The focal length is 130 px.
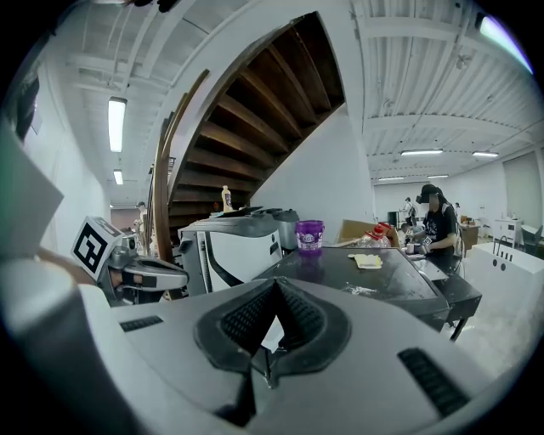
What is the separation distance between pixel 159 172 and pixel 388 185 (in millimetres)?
7190

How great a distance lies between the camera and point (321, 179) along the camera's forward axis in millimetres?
1611

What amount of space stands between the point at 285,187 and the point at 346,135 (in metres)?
1.122

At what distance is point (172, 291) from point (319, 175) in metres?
2.318

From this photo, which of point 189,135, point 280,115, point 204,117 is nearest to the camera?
point 204,117

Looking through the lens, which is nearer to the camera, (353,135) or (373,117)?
(353,135)

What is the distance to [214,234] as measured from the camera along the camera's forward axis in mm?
654

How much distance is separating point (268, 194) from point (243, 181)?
43.2cm

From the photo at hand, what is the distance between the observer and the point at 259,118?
3.748 ft

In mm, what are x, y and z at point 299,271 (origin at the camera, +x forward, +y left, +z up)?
(478, -97, -217)

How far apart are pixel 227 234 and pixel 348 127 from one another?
1.945m

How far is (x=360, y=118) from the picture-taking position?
55.93 inches

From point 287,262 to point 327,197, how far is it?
50.36 inches

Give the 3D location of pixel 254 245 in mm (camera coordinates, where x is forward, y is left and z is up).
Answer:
(665, 107, -152)

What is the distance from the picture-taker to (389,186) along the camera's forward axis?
4457 millimetres

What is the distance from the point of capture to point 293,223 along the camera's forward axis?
1391mm

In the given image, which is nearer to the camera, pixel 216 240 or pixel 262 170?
pixel 216 240

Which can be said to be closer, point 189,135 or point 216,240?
point 216,240

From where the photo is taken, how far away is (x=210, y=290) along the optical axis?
0.672 m

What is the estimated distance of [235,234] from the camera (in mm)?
638

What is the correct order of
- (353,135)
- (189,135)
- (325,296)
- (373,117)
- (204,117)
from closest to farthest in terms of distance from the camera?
(325,296) → (204,117) → (189,135) → (353,135) → (373,117)

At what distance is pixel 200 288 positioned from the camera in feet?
2.314

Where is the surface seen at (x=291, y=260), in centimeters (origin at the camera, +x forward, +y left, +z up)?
(60.3, -7.9, -21.4)
